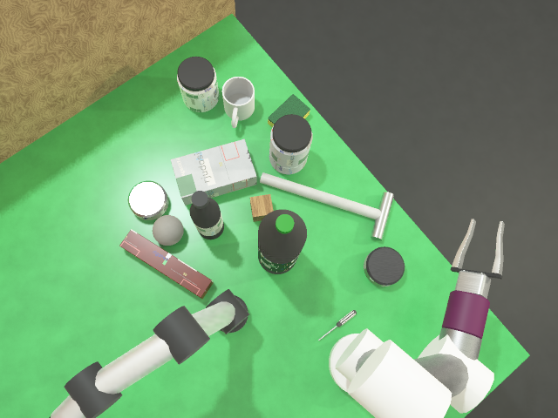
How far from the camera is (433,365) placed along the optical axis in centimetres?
76.2

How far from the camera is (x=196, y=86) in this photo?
1099 mm

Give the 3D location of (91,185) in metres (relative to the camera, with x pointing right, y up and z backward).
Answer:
(-0.426, 0.053, -1.152)

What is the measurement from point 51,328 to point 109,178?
1.139 ft

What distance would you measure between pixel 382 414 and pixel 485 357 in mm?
530

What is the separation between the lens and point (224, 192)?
45.05 inches

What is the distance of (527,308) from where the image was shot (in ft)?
5.918

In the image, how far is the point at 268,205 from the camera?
1110mm

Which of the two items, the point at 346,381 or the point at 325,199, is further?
the point at 325,199

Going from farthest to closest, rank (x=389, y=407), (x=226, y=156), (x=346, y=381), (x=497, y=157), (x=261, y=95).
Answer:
(x=497, y=157), (x=261, y=95), (x=226, y=156), (x=346, y=381), (x=389, y=407)

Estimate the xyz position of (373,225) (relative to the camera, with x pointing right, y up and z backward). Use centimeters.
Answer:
(21.6, -3.7, -115.6)

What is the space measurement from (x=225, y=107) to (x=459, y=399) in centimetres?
77.9

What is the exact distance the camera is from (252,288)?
110.8cm

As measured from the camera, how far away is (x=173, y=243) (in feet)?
3.569

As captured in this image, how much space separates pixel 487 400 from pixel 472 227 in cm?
100.5

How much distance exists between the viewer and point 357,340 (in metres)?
0.941
